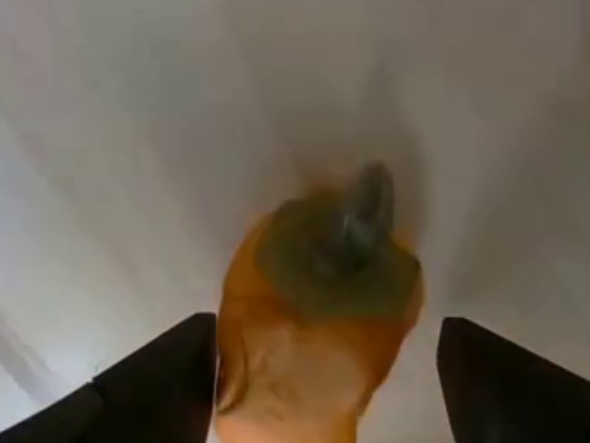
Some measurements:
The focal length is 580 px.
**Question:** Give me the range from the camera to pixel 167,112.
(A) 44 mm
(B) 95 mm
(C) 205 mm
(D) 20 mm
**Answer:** (B)

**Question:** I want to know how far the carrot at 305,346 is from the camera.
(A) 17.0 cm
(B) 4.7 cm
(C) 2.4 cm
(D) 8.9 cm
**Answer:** (D)

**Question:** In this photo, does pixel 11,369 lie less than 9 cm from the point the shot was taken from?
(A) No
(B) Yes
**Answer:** (A)

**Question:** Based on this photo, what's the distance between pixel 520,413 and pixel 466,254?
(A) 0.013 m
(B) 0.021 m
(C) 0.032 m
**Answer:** (C)

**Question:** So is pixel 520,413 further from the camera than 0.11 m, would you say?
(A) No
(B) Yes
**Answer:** (A)

